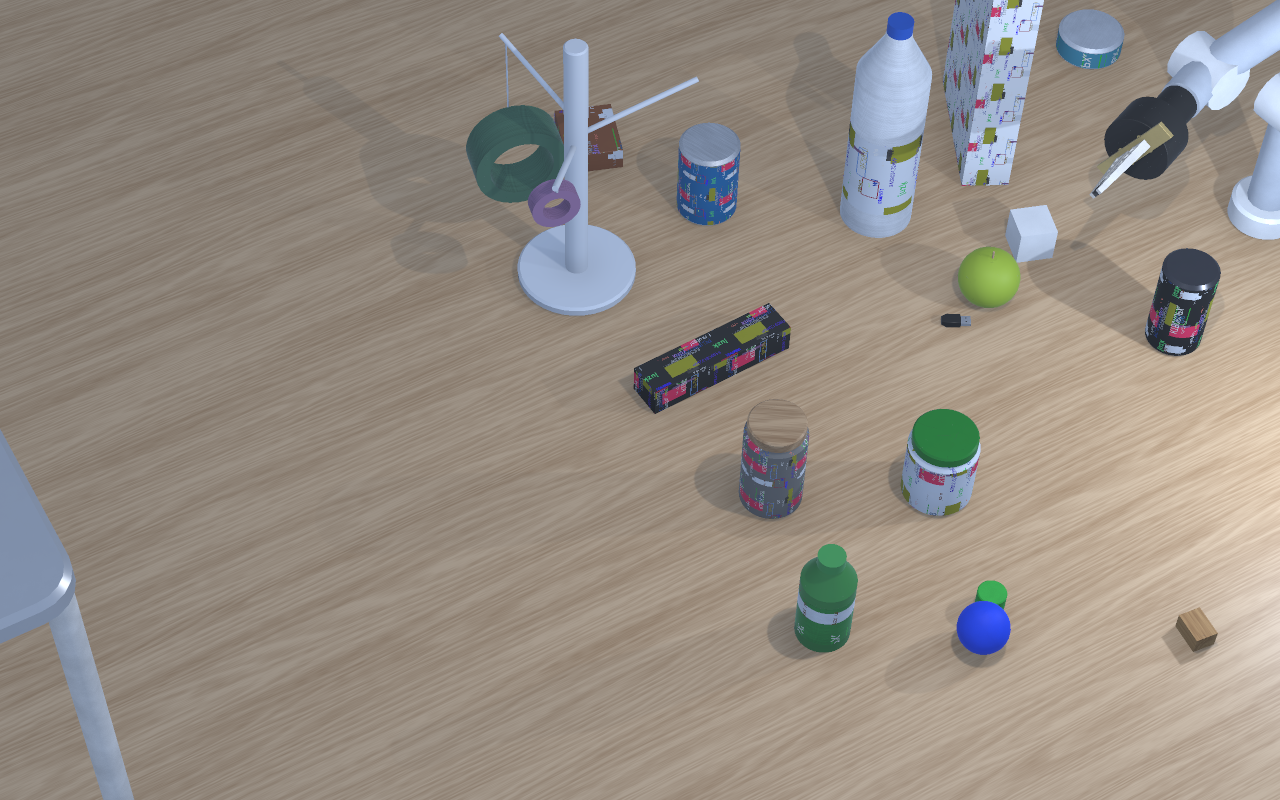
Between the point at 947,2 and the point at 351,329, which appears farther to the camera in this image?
the point at 947,2

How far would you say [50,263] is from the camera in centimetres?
288.0

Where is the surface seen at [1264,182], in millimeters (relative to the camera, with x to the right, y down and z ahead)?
(752, -262, 2892)

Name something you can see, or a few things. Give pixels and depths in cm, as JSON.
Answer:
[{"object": "bottle", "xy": [886, 132], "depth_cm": 279.3}, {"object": "block", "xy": [1196, 629], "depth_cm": 254.8}]

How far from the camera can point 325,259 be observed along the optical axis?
2892 millimetres

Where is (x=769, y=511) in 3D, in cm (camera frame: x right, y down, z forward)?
(14.2, 12.3, 263.9)

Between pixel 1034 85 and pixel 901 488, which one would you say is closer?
pixel 901 488

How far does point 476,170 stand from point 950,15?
2.539 ft

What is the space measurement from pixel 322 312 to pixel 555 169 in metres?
0.32

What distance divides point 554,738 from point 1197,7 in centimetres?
141.2

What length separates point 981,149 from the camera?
2.94 metres

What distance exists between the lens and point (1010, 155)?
2.95 metres

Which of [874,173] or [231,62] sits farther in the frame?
[231,62]

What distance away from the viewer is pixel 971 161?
2.96 meters

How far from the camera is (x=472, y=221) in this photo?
9.631 ft

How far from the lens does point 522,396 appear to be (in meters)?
2.76

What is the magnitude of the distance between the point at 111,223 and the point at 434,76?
1.519ft

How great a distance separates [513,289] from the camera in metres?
2.87
